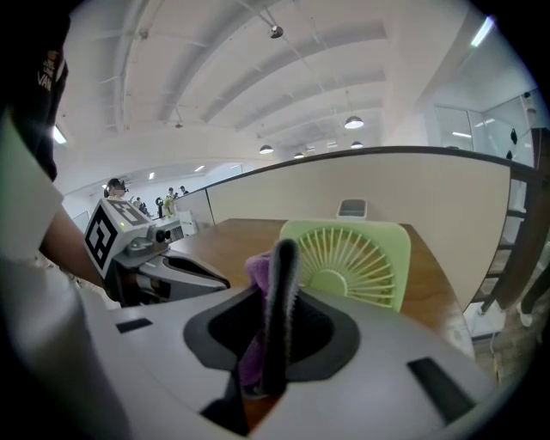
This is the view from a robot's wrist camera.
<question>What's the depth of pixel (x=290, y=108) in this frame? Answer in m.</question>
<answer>It's 3.55 m away.</answer>
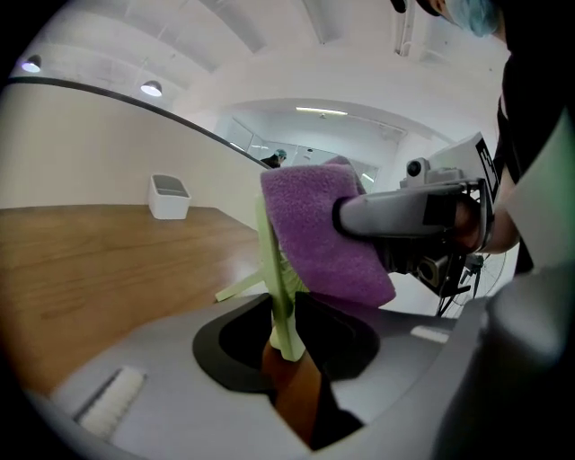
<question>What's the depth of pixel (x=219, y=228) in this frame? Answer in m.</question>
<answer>It's 0.35 m away.</answer>
